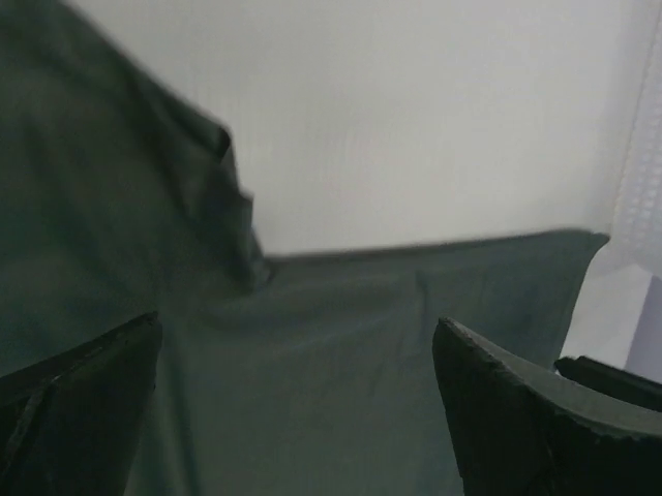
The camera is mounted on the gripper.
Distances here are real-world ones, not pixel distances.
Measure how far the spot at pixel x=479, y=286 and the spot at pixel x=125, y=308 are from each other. My estimate is 0.268 m.
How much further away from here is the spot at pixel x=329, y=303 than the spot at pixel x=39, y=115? The spot at pixel x=329, y=303 is farther by 0.110 m.
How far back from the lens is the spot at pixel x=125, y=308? I'd estimate 0.189 m.
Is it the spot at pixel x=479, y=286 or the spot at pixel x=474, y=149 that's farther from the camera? The spot at pixel x=479, y=286 lies farther out.
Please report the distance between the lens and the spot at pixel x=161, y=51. That's 0.173 m.
